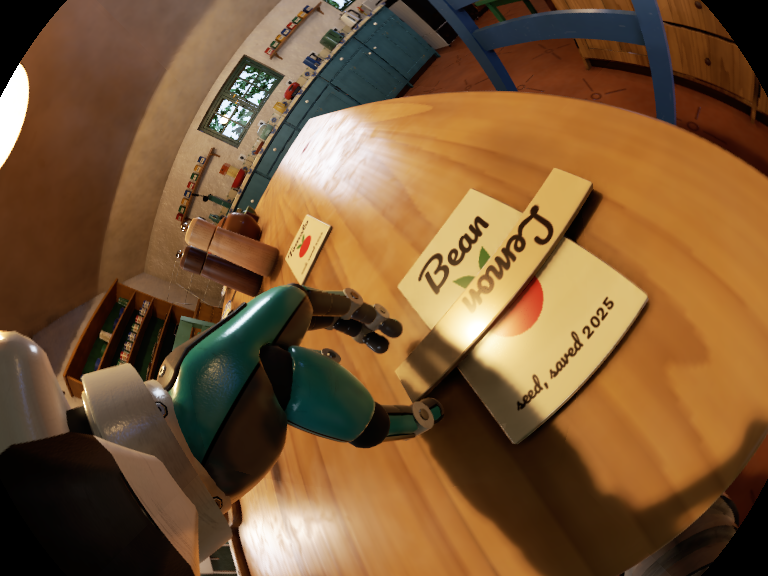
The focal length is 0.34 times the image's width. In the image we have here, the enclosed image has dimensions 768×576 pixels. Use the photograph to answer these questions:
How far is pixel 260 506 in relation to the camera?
0.713ft

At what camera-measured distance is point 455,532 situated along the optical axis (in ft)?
0.25

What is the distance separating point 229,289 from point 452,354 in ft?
3.37

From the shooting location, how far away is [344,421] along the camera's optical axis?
56 millimetres

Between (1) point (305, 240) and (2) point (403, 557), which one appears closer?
(2) point (403, 557)

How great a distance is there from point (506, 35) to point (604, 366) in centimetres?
56.2

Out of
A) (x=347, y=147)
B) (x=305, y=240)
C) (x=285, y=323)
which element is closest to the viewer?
(x=285, y=323)

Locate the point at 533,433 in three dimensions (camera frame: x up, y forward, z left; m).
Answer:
(-0.056, 0.076, -0.057)

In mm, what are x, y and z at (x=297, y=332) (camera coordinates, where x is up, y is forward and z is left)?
(-12, 68, 24)

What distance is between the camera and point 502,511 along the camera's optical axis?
69 millimetres

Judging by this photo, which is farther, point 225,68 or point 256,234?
point 225,68

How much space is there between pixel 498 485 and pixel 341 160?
0.39m

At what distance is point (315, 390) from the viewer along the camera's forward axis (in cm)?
5.3

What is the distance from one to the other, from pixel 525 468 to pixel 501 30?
603mm

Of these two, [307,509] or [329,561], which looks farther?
[307,509]

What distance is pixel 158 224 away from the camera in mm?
2300

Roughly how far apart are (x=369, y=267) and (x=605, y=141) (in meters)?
0.18

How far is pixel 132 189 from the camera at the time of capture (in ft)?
5.31

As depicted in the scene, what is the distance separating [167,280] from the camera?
8.927 ft

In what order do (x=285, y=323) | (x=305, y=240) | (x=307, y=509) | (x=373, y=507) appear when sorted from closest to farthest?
(x=285, y=323), (x=373, y=507), (x=307, y=509), (x=305, y=240)

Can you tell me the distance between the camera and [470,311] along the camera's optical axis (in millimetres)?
108

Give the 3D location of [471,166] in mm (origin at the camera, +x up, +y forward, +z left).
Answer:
(78, 146, -56)

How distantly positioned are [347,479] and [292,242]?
0.33 meters
